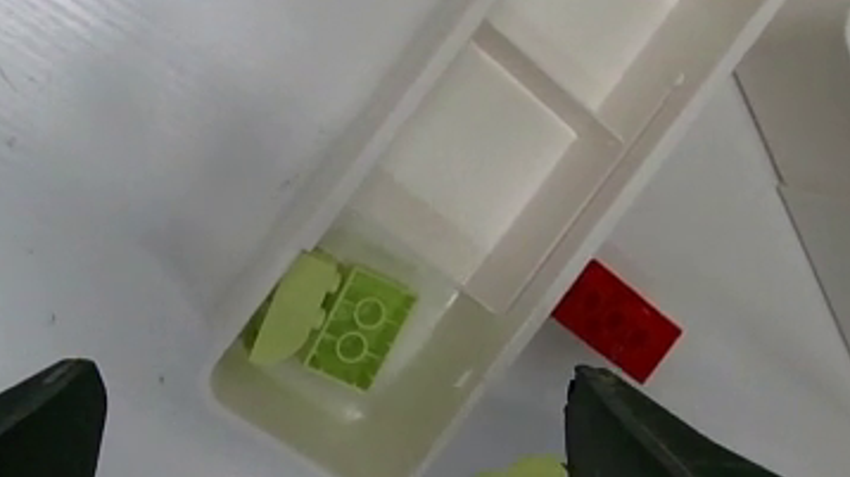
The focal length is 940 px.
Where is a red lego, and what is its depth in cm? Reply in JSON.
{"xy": [601, 309], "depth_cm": 41.4}
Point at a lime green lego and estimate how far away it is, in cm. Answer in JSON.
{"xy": [369, 314], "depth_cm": 38.4}
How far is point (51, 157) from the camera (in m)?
0.364
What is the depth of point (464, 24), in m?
0.330
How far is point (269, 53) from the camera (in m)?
0.374
